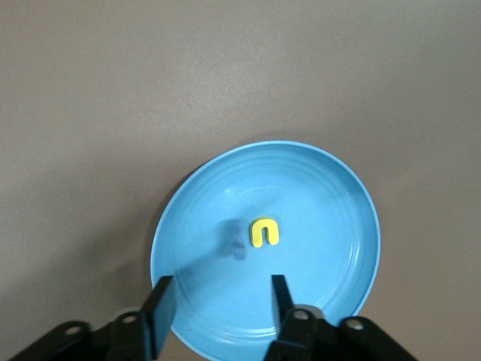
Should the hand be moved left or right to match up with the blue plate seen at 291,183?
Right.
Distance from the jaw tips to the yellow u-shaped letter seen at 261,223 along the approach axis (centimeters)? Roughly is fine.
9cm.
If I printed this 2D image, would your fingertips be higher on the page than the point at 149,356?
Yes.
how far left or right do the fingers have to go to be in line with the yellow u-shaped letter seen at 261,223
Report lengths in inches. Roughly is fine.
1in right.
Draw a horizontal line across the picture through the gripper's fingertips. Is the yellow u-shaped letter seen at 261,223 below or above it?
Above.
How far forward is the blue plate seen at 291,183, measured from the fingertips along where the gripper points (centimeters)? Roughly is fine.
10cm.
